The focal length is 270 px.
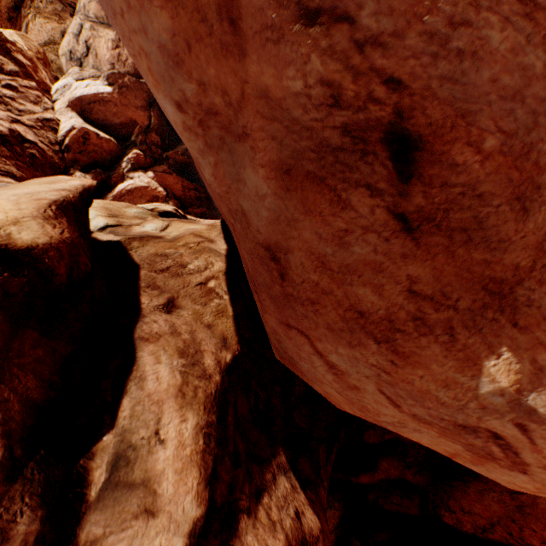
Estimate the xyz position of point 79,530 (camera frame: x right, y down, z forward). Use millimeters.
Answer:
(-2504, 3333, 3537)

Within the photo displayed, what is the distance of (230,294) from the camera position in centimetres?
687

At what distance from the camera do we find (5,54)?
1784 cm

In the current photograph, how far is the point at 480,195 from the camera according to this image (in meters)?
2.46

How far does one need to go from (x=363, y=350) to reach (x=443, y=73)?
290 centimetres

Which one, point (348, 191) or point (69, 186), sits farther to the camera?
point (69, 186)

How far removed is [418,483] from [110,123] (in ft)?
86.2

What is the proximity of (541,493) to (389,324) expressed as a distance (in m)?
3.36

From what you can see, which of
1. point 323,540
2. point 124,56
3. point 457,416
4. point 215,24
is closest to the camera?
point 215,24

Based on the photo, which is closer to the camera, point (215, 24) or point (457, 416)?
point (215, 24)

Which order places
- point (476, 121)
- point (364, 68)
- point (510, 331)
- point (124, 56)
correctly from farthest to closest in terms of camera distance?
point (124, 56), point (510, 331), point (476, 121), point (364, 68)

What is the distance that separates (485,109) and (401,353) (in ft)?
8.25

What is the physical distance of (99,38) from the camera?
25.0 meters

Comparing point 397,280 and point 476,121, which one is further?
point 397,280

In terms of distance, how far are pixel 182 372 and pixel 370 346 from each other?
3443mm

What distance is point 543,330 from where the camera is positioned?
105 inches

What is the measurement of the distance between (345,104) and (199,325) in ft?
17.4

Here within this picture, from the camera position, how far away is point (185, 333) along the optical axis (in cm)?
600

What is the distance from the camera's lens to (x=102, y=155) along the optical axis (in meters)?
19.3

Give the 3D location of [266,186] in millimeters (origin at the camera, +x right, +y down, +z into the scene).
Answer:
(-83, -1125, 3547)

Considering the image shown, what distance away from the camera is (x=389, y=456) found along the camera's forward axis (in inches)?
367

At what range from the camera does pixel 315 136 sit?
2.87 metres

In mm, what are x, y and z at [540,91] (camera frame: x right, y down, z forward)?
(2107, -1428, 2150)
